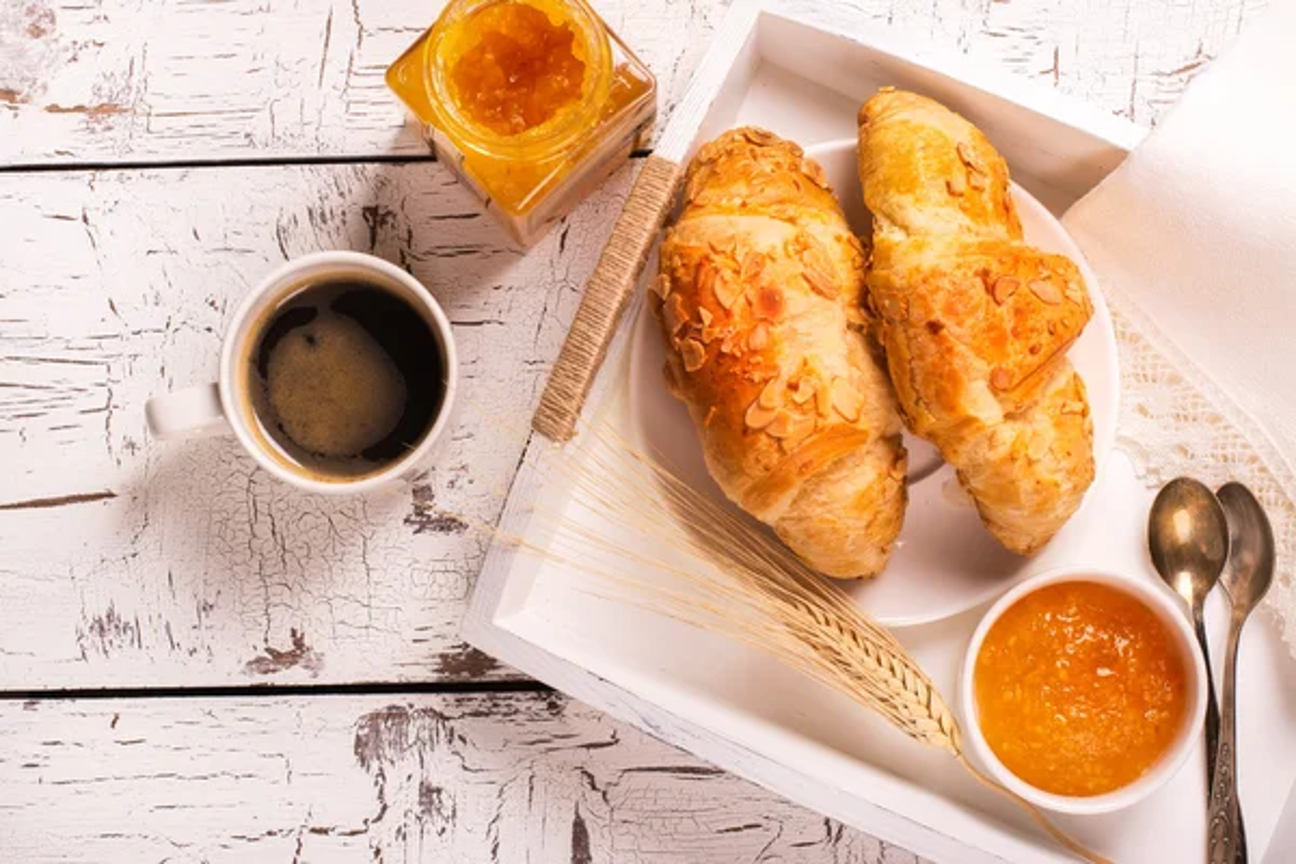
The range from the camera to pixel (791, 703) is 65 centimeters.
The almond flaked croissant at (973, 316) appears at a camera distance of 57 centimeters.
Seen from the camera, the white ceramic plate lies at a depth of 63 centimeters.
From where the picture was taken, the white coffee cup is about 62 centimeters away.
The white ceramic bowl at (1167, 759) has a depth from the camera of 60 centimeters.
